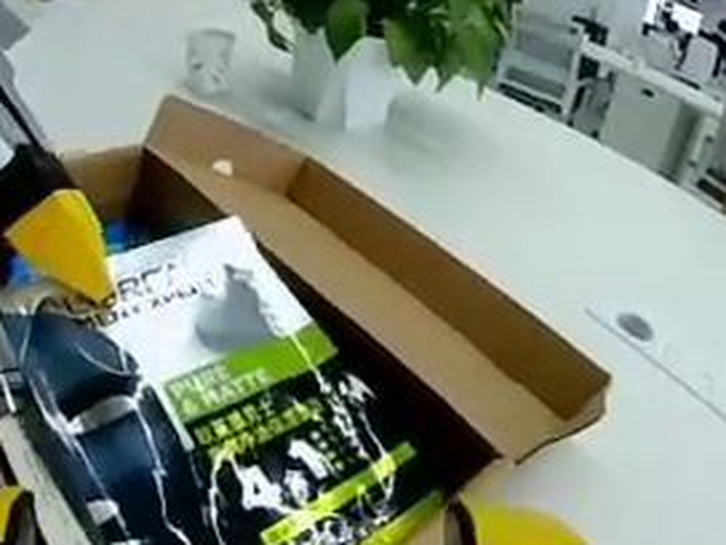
| pixel (54, 321) camera distance | 19 cm. |
| pixel (380, 372) depth (from camera) | 24 cm. |
| sensor-to-pixel (12, 463) distance | 16 cm. |
| depth at pixel (420, 65) | 65 cm. |
